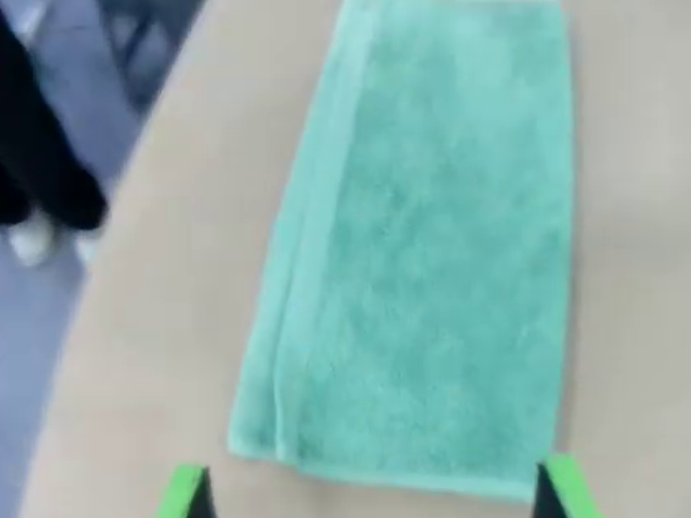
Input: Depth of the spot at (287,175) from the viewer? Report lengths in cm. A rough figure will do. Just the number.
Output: 39
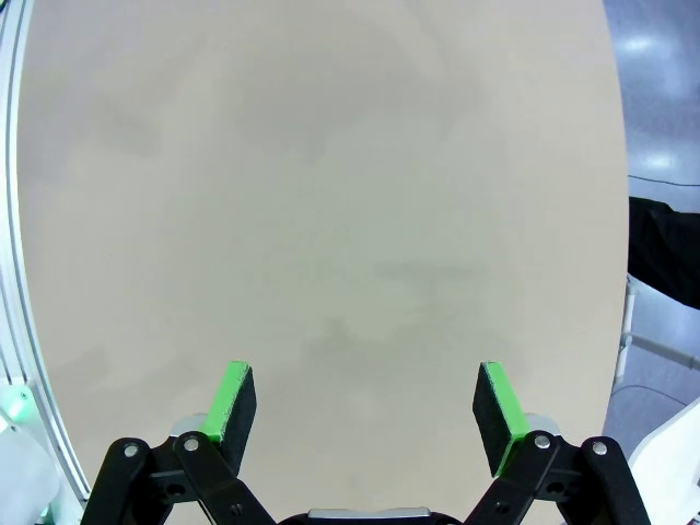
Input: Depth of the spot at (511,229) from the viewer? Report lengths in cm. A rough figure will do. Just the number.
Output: 34
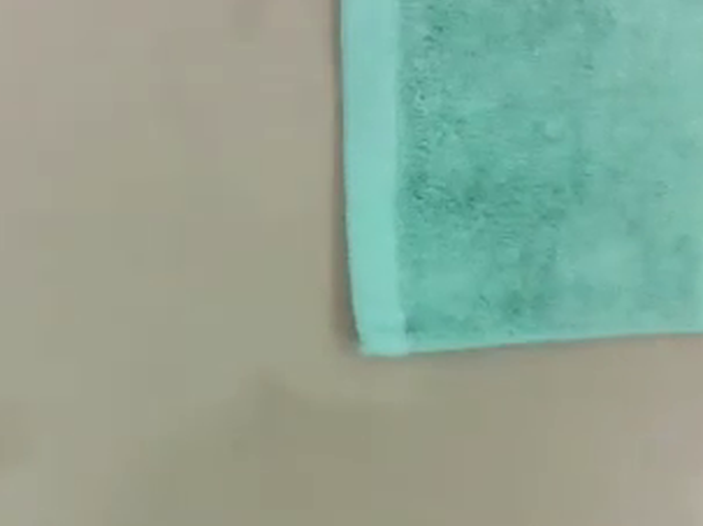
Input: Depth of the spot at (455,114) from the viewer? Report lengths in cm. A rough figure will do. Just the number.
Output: 28
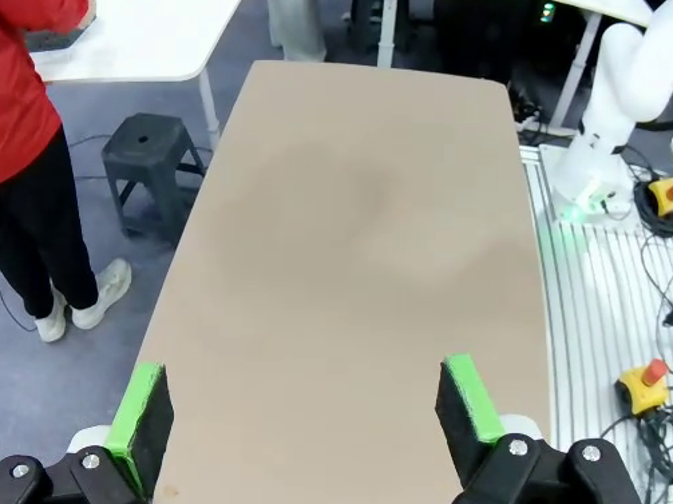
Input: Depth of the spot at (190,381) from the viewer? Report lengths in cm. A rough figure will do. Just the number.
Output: 64
